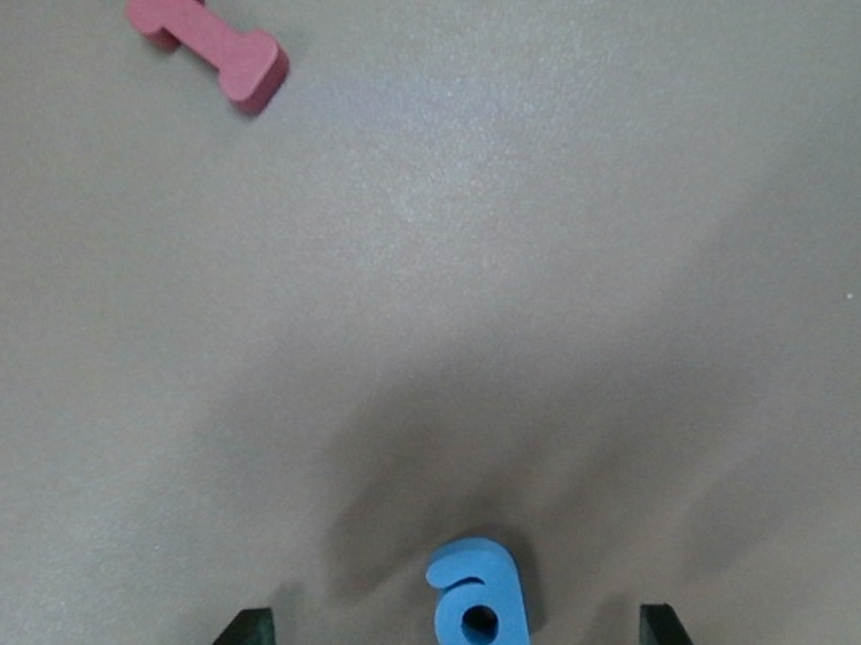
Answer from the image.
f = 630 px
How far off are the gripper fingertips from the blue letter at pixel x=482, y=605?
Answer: 8 mm
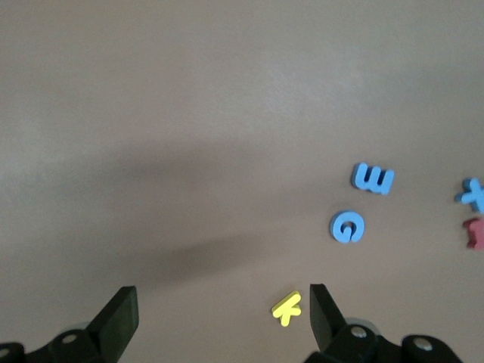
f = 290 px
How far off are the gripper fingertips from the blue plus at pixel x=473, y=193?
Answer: 271 mm
